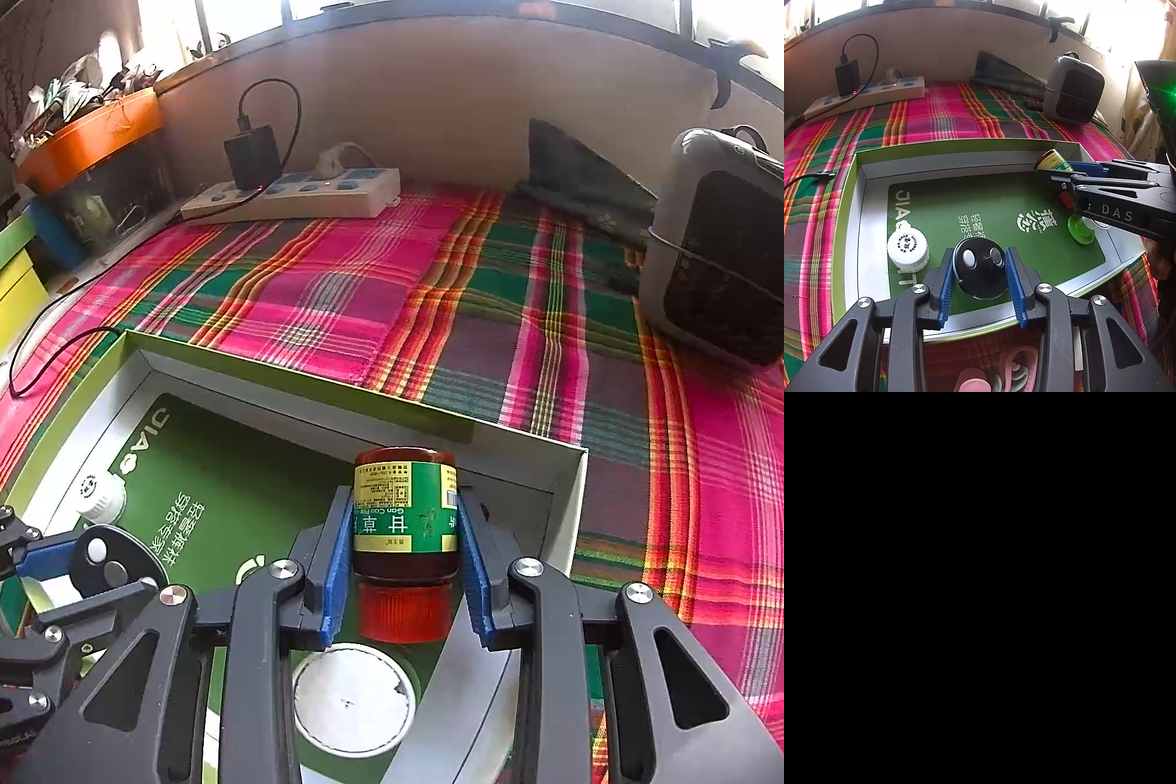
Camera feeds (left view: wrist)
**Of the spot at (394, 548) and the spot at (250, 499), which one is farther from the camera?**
The spot at (250, 499)

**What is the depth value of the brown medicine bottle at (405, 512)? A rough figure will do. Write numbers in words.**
Ten centimetres

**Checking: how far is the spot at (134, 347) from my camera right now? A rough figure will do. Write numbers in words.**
Nineteen centimetres

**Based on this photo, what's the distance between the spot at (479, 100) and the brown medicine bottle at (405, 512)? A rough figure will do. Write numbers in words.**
Thirty-six centimetres

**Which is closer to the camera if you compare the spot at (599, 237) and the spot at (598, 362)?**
The spot at (598, 362)

